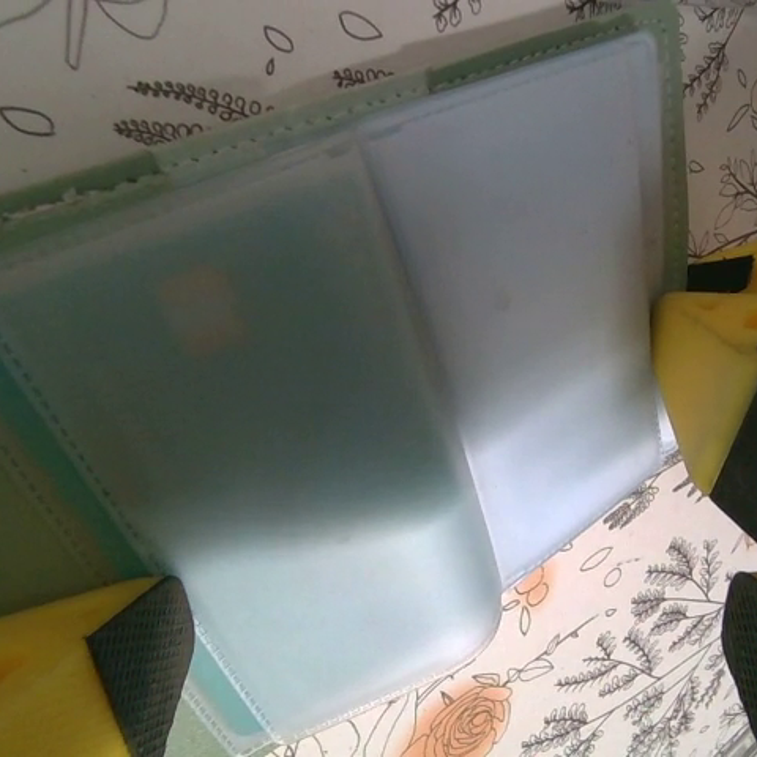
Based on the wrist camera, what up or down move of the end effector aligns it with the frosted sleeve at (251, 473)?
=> up by 0.017 m
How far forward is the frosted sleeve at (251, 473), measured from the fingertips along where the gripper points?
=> 0.010 m
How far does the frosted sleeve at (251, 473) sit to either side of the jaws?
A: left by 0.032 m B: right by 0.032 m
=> A: left by 0.032 m
